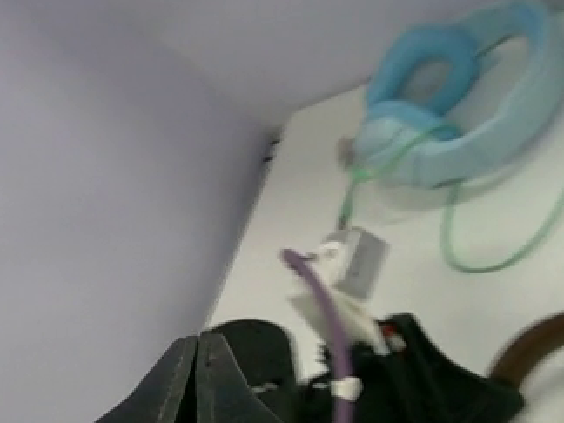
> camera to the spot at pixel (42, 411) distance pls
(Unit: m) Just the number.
0.764
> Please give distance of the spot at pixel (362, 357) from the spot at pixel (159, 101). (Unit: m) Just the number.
0.635
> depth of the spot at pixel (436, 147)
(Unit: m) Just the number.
0.610
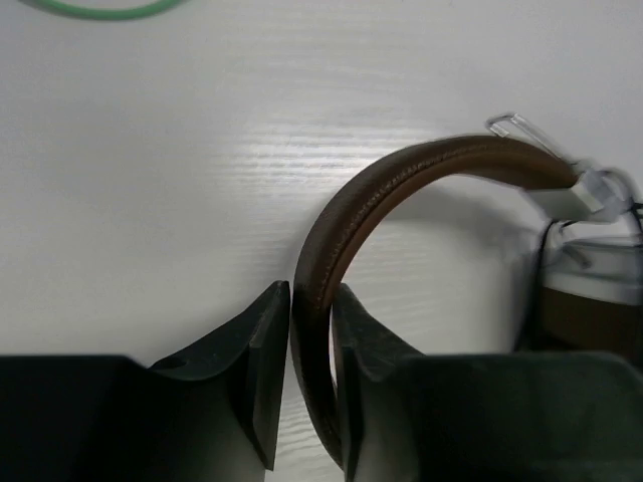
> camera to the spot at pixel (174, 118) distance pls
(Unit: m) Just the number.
0.162
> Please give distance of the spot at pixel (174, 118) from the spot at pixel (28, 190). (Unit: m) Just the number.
0.061
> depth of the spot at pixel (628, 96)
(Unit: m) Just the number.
0.222
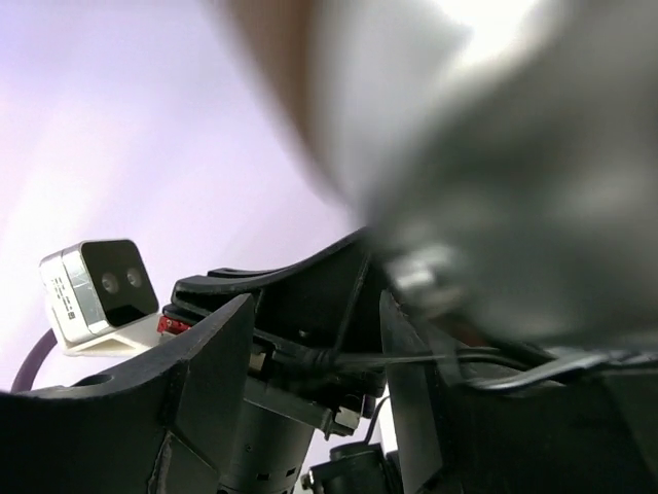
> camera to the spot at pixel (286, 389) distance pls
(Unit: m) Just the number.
0.167
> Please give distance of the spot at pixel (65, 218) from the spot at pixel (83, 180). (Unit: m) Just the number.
0.063
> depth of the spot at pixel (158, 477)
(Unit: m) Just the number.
0.070
